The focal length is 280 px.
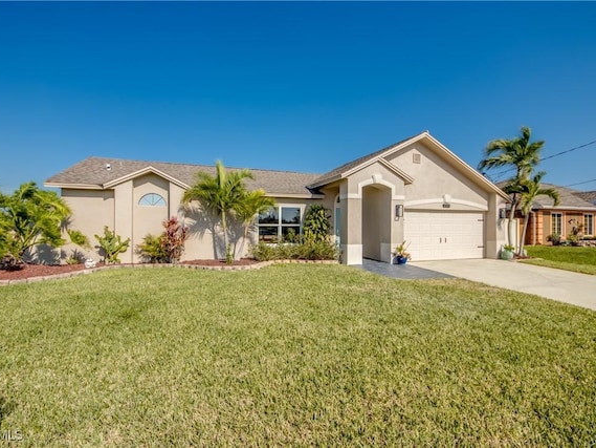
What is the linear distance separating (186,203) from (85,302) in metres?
6.86

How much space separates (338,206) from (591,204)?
2472 cm

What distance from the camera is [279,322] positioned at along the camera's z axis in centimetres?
533

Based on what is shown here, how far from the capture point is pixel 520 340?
15.7 ft

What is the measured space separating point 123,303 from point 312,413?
544 centimetres

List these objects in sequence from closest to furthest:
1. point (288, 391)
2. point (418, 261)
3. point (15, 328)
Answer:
point (288, 391), point (15, 328), point (418, 261)

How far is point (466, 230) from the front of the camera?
15.6m

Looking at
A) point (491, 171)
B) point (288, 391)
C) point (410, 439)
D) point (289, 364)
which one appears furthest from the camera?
point (491, 171)

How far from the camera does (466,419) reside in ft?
9.53

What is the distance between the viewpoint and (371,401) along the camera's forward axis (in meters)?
3.11

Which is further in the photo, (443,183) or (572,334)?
(443,183)

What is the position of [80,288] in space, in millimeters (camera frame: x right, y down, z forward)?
(-6269, 1832, 7727)

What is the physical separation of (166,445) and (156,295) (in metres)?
5.26

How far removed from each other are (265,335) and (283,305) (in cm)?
161

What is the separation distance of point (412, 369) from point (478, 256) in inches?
575

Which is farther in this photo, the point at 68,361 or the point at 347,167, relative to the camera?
the point at 347,167

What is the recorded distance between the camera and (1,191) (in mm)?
9459

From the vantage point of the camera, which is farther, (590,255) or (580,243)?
(580,243)

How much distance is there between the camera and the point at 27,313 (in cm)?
566

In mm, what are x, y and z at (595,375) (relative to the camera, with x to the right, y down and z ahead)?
(3836, 1952, 3795)

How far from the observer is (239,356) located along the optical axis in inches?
159

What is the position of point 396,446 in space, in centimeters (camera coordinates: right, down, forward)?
(87, 199, 255)

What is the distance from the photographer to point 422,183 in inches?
574
